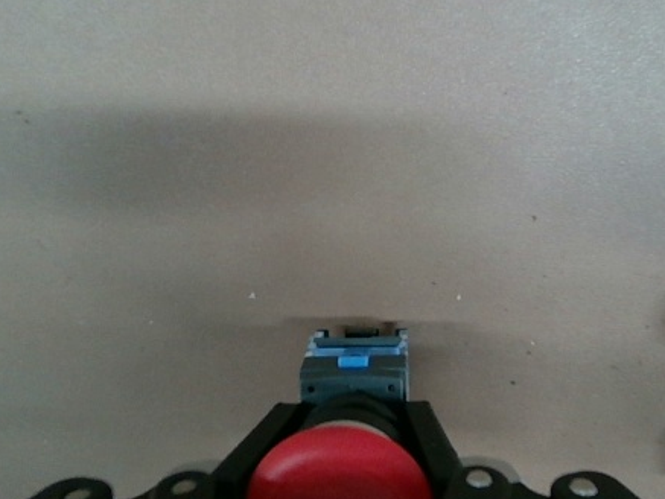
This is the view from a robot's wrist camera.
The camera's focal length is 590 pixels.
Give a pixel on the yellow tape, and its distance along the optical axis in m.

Yellow tape not visible.

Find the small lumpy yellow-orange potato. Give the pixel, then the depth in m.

Not in view.

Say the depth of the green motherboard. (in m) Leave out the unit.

Not in the image.

